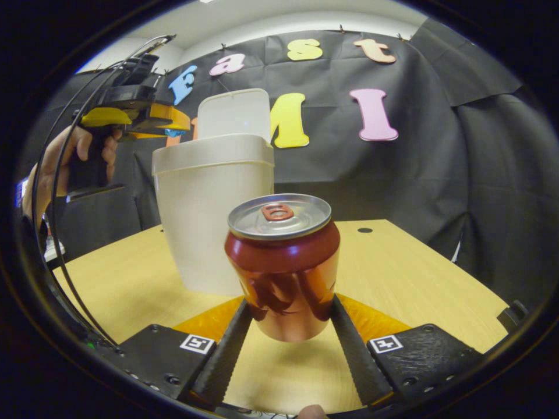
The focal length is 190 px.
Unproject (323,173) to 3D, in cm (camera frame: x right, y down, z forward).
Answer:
(17.2, -16.1, 70.4)

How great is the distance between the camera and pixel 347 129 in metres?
0.64

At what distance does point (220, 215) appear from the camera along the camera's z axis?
26.4 cm

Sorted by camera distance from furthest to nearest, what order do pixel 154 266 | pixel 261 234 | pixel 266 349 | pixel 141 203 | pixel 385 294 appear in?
pixel 141 203, pixel 154 266, pixel 385 294, pixel 266 349, pixel 261 234

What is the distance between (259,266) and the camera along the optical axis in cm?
8.4

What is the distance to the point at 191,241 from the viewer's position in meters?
0.28

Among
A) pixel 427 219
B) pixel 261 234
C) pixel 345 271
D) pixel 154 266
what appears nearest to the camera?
pixel 261 234

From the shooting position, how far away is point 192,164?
0.798ft

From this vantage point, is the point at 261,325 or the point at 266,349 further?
the point at 266,349

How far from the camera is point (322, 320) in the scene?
0.368ft

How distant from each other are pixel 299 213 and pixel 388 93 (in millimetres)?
839

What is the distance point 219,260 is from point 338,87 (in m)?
0.87

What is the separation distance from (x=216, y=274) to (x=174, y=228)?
114 millimetres

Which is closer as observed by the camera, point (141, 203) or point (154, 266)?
point (154, 266)

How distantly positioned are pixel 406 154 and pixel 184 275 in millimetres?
842

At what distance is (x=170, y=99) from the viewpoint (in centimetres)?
85.7

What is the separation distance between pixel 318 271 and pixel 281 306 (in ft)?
0.11

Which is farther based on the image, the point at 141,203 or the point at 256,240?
the point at 141,203

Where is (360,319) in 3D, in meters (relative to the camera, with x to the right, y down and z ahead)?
(0.050, 0.079, 0.089)

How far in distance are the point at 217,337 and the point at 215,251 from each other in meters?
0.21

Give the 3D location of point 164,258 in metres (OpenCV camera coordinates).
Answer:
(-0.342, 0.157, 0.453)

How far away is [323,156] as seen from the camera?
27.30 inches

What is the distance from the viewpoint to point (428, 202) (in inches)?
23.26
